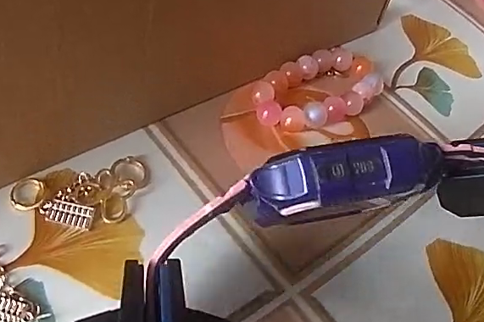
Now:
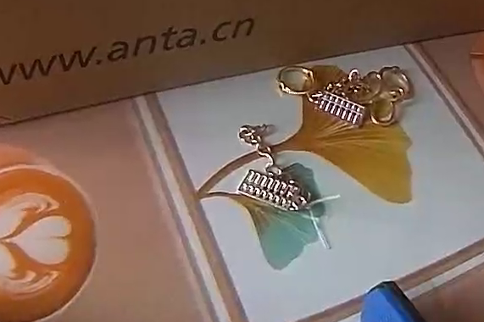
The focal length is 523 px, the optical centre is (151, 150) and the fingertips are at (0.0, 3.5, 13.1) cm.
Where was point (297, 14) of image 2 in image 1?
[8, 137]
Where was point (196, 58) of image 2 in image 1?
out of view
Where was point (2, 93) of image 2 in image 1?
out of view
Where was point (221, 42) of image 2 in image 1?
out of view
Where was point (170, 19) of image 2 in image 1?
out of view
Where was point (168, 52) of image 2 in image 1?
out of view
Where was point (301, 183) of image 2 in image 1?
[31, 298]
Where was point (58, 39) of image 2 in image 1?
out of view
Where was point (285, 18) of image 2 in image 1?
out of view
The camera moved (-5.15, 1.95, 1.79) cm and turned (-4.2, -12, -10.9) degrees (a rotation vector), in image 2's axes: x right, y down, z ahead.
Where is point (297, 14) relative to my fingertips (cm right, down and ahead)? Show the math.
In image 1: (8, 137)
Lens distortion: noticeable, but triangulation still works here
Without the rotation = (8, 137) rotated by (4.2, 12, 10.9) degrees = (128, 84)
Shift in x = 128 - 297 = -169 px
Pixels from centre = 128 - 151 = -23 px
Depth = (focal length × move right - pixels from centre × move ahead) / shift = (523 × (-5.15) - (-23) × 1.79) / (-169) = (-2693.45 - (-41.17)) / (-169) = -2652.28 / (-169) = 15.7 cm
Right of the camera ≈ 4.6 cm
Down from the camera ≈ -4.3 cm
Offset = (right, down, depth) - fingertips = (4.6, -4.3, 15.7) - (0.0, 3.5, 13.1) = (4.6, -7.8, 2.6) cm
Would closing now pinch that exact spot? no
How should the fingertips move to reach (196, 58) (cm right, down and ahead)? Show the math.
In image 1: out of view, so can't triangulate
Depth ≈ 15.3 cm
Right of the camera = (x - centre x) × depth / focal length = (196 - 151) × 15.3 / 523 = 1.3 cm
Down from the camera = (y - centre y) × depth / focal length = (58 - 150) × 15.3 / 523 = -2.7 cm
Offset = (right, down, depth) - fingertips = (1.3, -2.7, 15.3) - (0.0, 3.5, 13.1) = (1.3, -6.2, 2.2) cm
Would closing now pinch that exact spot? no
